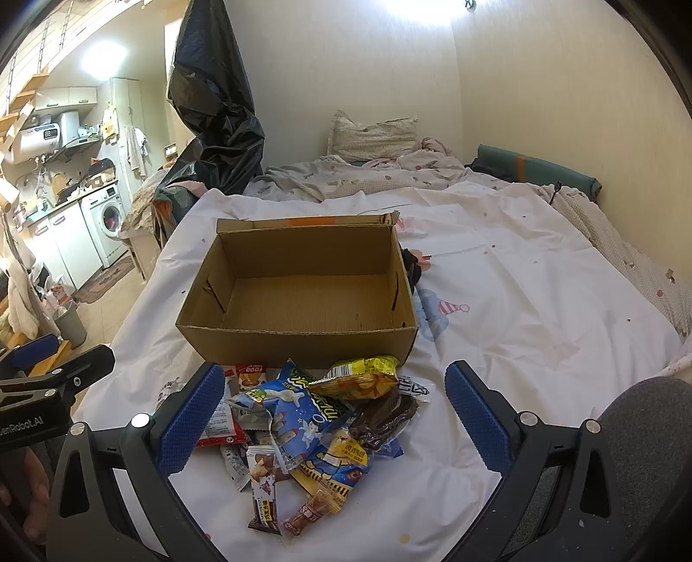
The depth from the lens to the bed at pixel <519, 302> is 0.353 metres.
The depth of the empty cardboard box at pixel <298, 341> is 0.277 metres.
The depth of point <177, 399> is 0.076 metres.
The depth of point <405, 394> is 0.271 metres.
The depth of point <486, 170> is 1.171 metres.
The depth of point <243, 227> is 0.510 metres.
